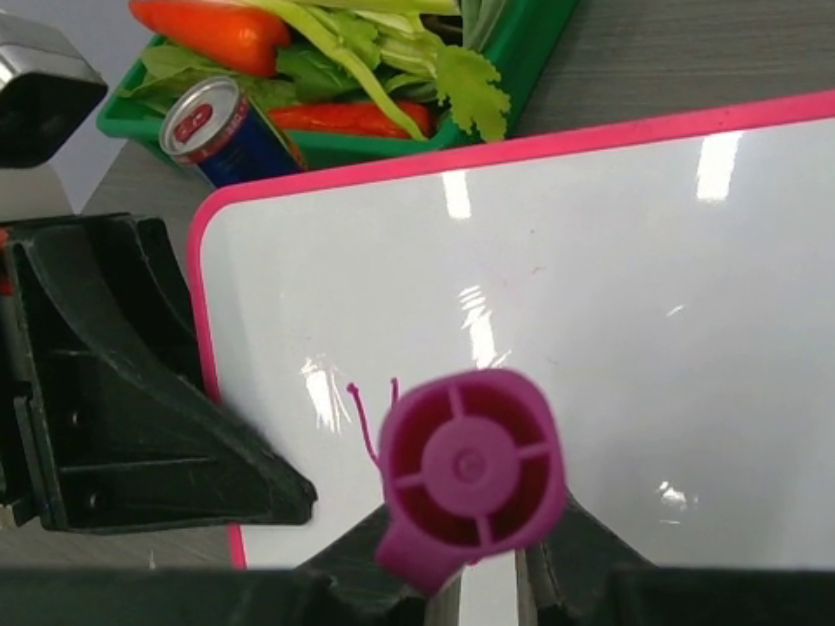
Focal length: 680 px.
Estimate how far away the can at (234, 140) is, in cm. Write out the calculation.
Actual size ≈ 4.4 cm
Edge pixels: (200, 172), (263, 114)
Size in the image = √((263 − 200)² + (172 − 114)²) = 86 px
Distance = focal length × actual size / size in the image = 680 × 4.4 / 86 = 34.8 cm
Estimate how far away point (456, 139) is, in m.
0.375
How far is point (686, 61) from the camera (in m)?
0.406
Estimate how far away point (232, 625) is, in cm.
3.2
